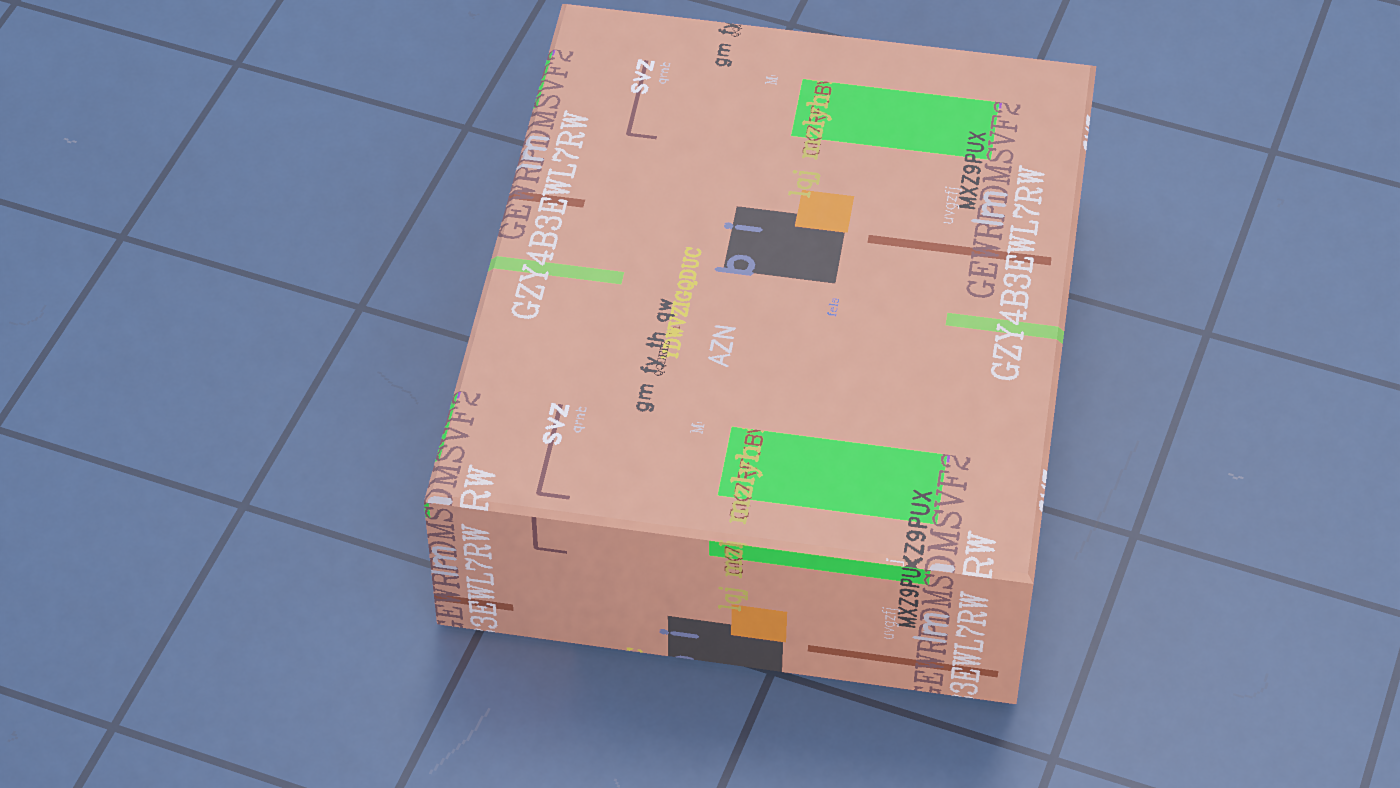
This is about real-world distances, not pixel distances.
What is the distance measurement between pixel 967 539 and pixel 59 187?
0.150m

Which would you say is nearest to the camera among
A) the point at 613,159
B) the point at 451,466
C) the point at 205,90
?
the point at 451,466

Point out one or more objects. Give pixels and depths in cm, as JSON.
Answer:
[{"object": "box", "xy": [768, 355], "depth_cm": 39.3}]

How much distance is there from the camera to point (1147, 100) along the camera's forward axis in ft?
1.508

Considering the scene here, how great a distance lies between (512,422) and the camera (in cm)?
38.6

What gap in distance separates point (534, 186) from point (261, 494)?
5.4 cm

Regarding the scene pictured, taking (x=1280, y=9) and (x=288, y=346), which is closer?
(x=288, y=346)

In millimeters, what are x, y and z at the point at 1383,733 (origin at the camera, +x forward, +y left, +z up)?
(390, -85, -42)

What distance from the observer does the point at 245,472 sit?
1.364 ft

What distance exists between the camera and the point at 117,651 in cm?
39.8

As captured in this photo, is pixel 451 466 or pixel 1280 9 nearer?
pixel 451 466

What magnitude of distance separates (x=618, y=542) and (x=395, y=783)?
4.1cm

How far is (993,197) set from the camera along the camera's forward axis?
410 millimetres

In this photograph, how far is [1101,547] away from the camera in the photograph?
408 millimetres

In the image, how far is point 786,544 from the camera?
375 millimetres

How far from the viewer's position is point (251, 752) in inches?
15.28

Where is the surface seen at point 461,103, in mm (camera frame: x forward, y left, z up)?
(459, 35, 42)

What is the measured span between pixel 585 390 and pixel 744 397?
0.065 feet
